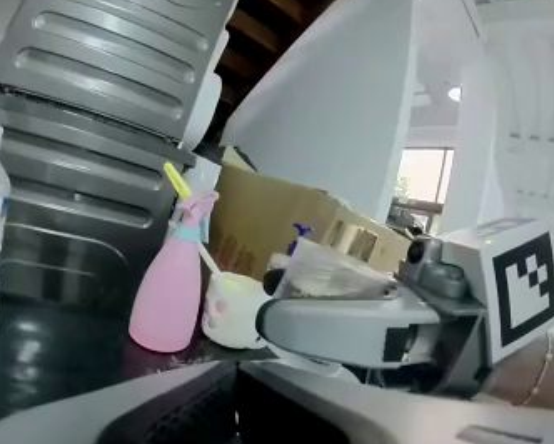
How far from the camera would you say the point at [356, 25] is?
Around 4.5 feet.
What depth would a depth sensor at the camera report for the point at [32, 346]?
Around 0.5 feet.
distance from camera to the point at [274, 157]?
Around 5.6 feet.
In three-dimensional space, how far apart are the point at [274, 157] and the point at [428, 102]?
Around 9.1 feet.
Could you work out the distance between the point at [356, 25] and the point at [105, 376]?
Around 6.4 feet.
